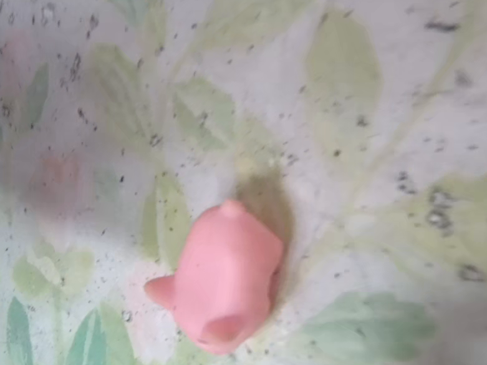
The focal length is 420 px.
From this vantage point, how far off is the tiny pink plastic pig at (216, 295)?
4.9 inches
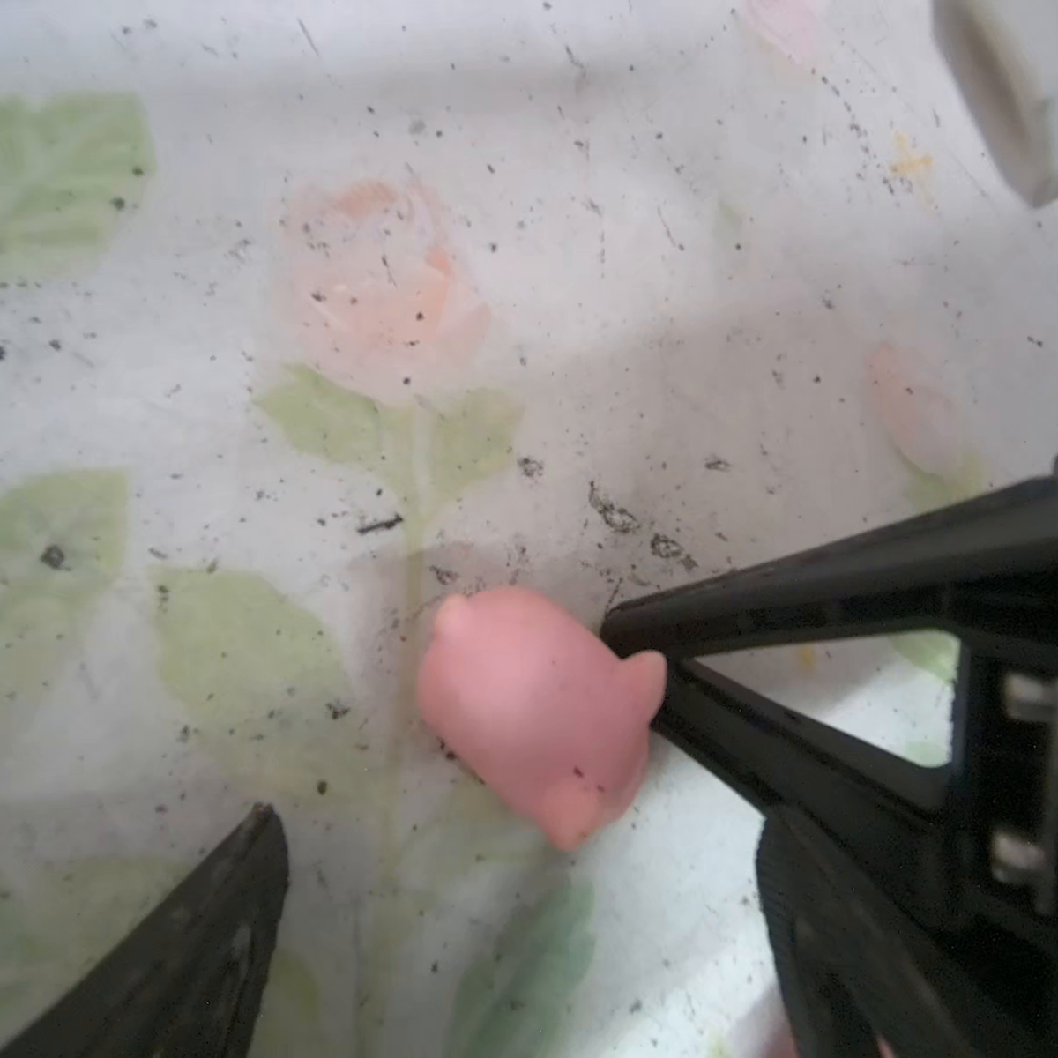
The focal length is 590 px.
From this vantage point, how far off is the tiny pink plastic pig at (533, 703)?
3.7 inches
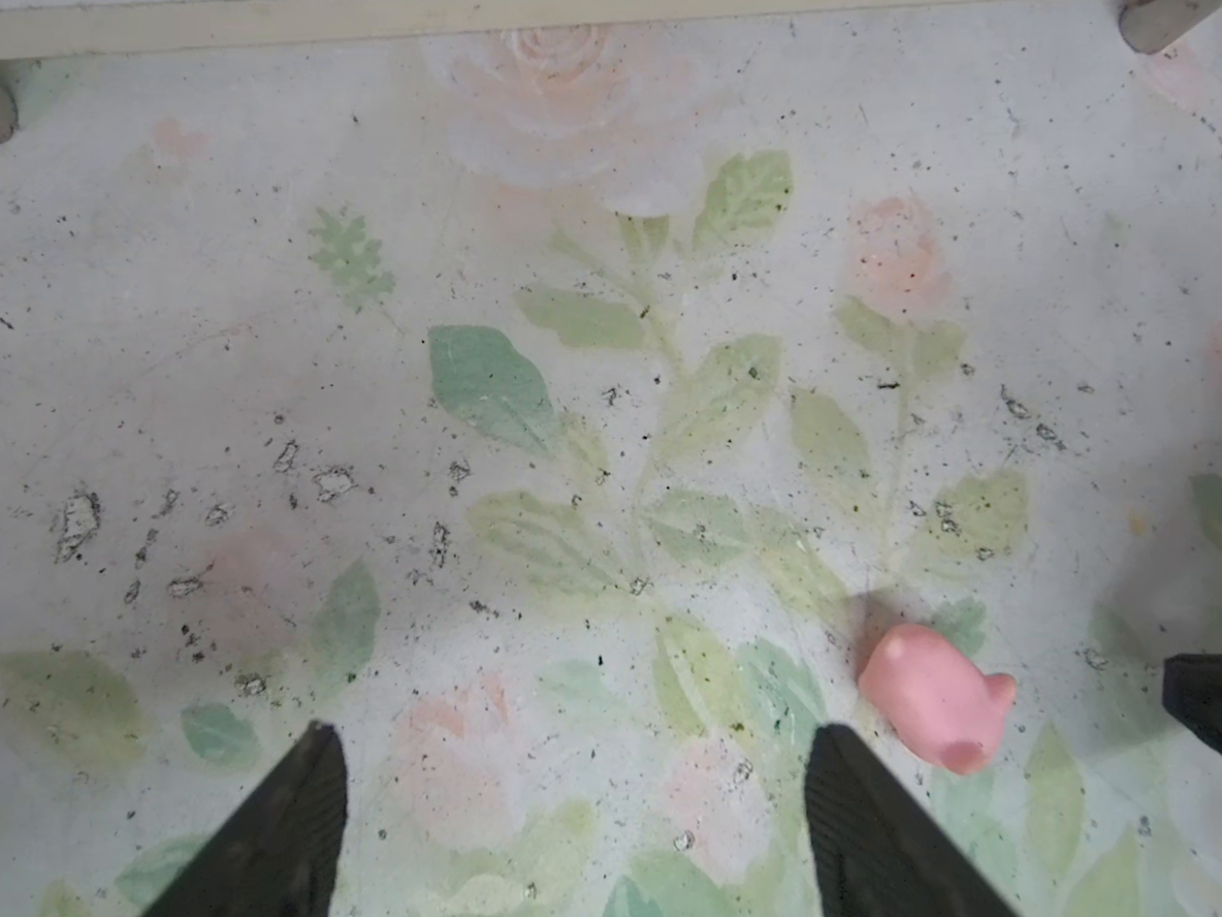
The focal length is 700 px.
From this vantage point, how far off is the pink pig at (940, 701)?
8.3 inches
